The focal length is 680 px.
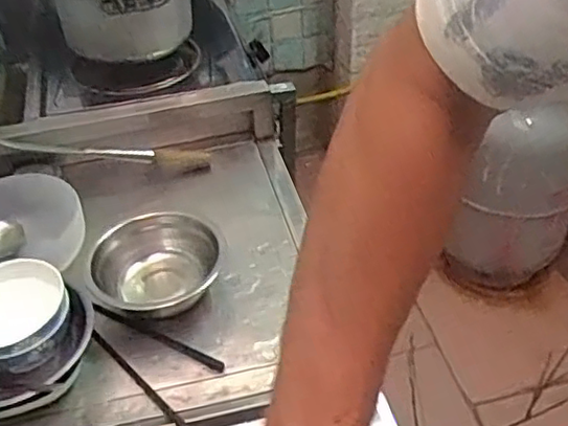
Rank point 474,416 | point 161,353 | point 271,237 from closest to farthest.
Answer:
point 161,353
point 271,237
point 474,416

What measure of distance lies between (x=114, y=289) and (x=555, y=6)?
586 millimetres

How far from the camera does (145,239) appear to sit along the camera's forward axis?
2.647 ft

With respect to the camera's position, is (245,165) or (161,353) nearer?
(161,353)

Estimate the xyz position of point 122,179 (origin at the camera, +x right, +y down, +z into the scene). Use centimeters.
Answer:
(-23.4, -4.9, 97.9)

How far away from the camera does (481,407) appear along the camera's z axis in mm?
1515

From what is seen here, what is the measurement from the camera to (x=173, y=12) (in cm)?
105.4

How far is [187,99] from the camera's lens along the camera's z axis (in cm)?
92.1

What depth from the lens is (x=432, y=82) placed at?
345mm

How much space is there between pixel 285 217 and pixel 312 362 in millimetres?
511

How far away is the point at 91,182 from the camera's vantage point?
978mm

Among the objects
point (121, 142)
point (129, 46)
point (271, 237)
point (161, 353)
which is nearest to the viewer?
point (161, 353)

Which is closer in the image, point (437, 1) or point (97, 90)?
point (437, 1)

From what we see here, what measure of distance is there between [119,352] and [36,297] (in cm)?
10.2

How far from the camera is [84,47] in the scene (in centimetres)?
104.4

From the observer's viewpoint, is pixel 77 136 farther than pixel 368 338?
Yes

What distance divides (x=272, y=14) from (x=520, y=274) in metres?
0.960

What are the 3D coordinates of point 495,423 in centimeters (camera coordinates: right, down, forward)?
(45.2, 45.0, 149.0)

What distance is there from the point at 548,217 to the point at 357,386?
4.490ft

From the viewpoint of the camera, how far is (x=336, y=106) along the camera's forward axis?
210.4 cm

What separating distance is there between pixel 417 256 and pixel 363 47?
1527 mm

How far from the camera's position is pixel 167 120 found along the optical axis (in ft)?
3.058

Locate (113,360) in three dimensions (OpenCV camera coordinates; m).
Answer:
(-0.175, 0.151, 0.698)
